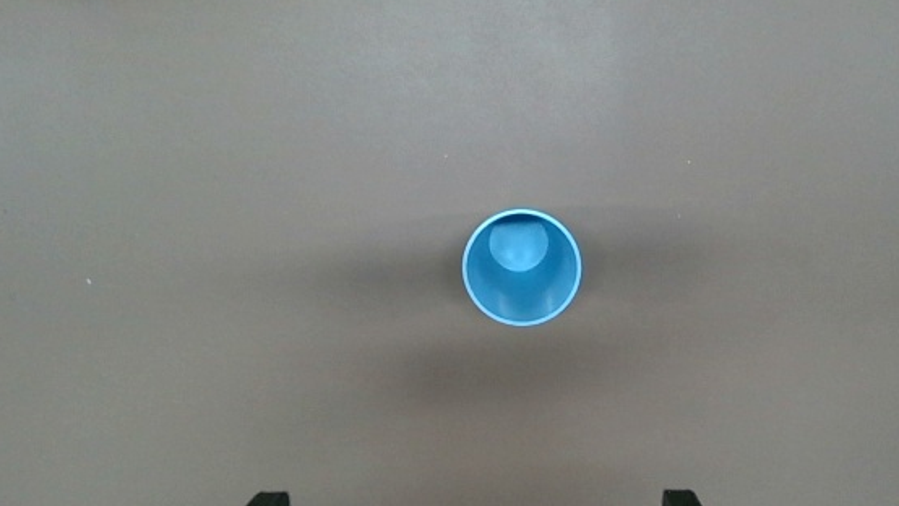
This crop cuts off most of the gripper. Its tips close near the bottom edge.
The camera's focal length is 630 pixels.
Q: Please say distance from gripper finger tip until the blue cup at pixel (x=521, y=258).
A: 36.1 cm, roughly.
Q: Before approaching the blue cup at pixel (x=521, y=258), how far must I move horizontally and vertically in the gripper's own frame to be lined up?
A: Move 1.3 cm right and 3.7 cm up.
